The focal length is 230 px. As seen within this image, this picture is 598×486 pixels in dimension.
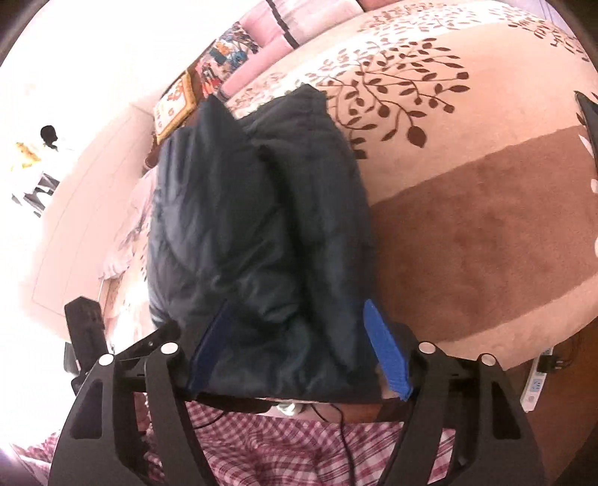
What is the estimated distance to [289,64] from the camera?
0.595 metres

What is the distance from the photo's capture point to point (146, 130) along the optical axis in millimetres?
1365

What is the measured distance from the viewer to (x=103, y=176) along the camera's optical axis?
1.059 metres

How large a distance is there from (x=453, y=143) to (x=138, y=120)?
80.73 inches

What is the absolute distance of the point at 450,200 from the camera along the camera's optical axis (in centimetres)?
16.1

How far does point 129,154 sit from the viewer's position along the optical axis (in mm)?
1229

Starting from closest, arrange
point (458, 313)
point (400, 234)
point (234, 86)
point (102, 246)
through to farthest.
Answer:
point (458, 313) → point (400, 234) → point (234, 86) → point (102, 246)

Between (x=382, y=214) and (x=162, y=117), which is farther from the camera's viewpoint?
(x=162, y=117)

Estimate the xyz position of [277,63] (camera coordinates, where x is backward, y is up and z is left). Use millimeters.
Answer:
(-695, 716, 72)

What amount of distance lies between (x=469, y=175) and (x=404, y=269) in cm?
10.6

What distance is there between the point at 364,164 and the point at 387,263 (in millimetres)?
118

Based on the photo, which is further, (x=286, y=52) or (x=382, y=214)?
(x=286, y=52)

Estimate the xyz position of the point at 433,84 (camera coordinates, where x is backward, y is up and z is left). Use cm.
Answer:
(-21.1, 21.7, -18.3)

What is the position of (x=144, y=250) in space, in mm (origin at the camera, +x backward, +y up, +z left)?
(-690, -13, 534)

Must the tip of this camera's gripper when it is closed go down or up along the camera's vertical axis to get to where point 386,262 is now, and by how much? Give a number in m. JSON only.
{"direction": "up", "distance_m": 0.024}

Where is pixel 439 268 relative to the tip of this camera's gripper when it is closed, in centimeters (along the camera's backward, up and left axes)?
(-2.2, 2.0, -10.8)

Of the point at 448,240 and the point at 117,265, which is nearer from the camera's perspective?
the point at 448,240

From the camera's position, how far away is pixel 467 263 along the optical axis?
0.137 meters

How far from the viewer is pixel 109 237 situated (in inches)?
40.14

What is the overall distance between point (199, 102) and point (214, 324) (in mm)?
1347

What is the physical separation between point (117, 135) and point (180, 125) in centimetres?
67.1

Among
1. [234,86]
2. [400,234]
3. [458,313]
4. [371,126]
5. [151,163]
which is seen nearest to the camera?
[458,313]

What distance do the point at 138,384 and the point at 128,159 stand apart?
1.732 m

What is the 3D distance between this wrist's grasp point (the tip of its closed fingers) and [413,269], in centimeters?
9.9

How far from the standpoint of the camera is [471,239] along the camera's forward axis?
0.461 ft

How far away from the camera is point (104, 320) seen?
2.754 feet

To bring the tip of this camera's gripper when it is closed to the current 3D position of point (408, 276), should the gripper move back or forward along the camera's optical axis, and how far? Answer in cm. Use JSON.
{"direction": "forward", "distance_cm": 3.6}
